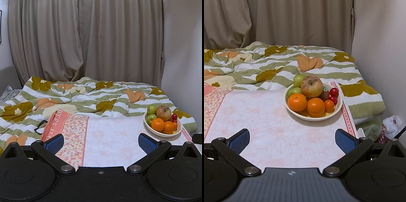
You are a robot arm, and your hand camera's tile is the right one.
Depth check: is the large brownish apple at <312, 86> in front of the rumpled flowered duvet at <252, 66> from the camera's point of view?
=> yes
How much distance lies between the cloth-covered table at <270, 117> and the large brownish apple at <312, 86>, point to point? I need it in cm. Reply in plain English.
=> Measured point to point, the cloth-covered table at <270, 117> and the large brownish apple at <312, 86> are 16.3 cm apart.
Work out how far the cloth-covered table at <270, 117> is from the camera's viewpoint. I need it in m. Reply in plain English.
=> The cloth-covered table at <270, 117> sits 0.436 m from the camera.
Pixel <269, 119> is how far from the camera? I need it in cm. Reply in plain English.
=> The range from the camera to pixel <269, 119> is 42.9 cm.
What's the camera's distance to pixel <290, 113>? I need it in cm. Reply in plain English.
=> From the viewpoint of this photo, pixel <290, 113> is 45.3 cm away.
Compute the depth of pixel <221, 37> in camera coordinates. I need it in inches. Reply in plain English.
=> The depth of pixel <221, 37> is 47.8 in.
